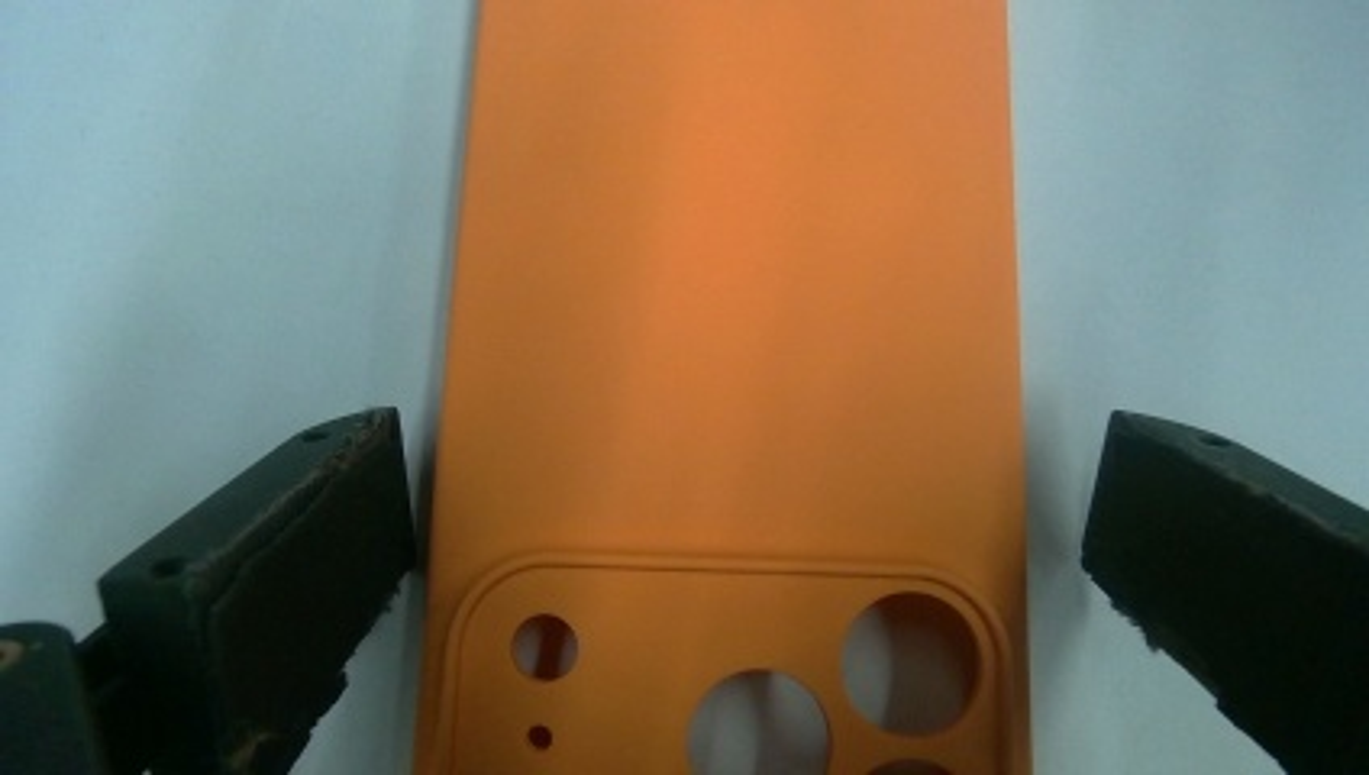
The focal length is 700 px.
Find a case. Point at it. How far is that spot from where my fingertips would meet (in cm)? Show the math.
Where the fingertips would meet: pixel (744, 434), depth ≈ 11.4 cm
Case: pixel (734, 324), depth ≈ 9.0 cm
Ahead = object depth - fingertip depth = 9.0 - 11.4 = -2.4 cm
Right of the fingertips ≈ -0.3 cm
Down from the fingertips ≈ -1.6 cm
Straight-line distance = sqrt(ahead^2 + right^2 + down^2) = sqrt((-2.4)^2 + (-0.3)^2 + (-1.6)^2) = 2.9 cm
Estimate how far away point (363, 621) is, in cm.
7.5
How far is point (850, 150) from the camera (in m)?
0.094
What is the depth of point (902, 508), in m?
0.087
